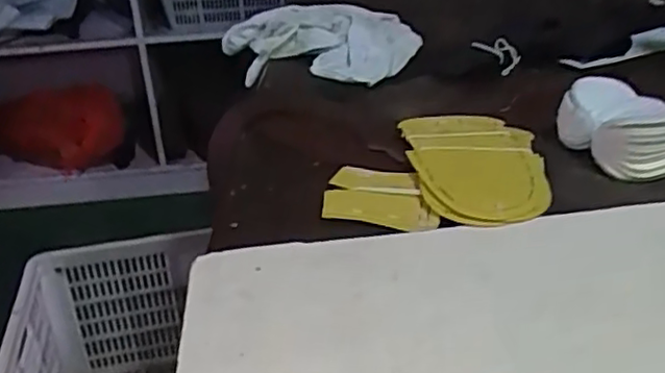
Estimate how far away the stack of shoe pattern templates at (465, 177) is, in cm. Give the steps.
Opposite edges: (409, 160), (544, 160)
Actual size ≈ 10.6 cm
Size in the image = 544 − 409 = 135 px
Focal length ≈ 690 px
Distance from the camera = focal length × actual size / size in the image = 690 × 10.6 / 135 = 54.2 cm
